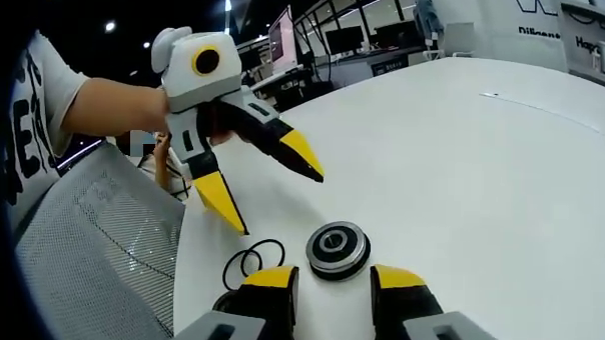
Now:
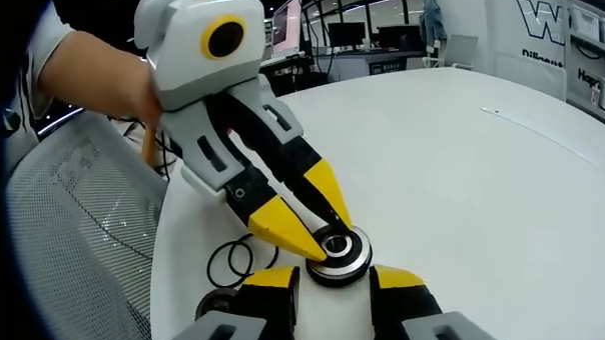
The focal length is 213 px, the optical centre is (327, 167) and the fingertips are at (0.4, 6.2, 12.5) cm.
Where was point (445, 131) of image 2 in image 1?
[442, 122]
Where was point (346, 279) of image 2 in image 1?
[344, 272]
